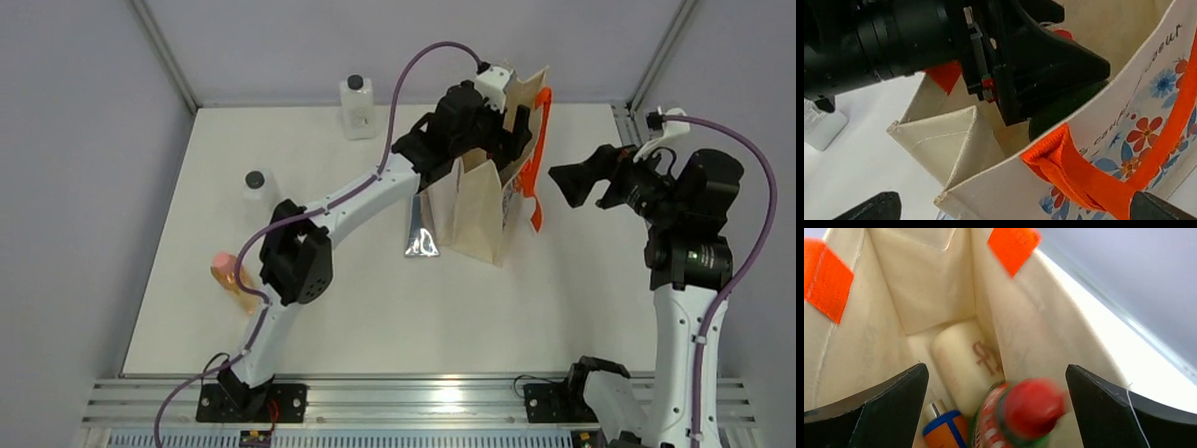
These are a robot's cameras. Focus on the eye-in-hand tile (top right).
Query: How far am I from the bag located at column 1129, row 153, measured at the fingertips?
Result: 22.1 cm
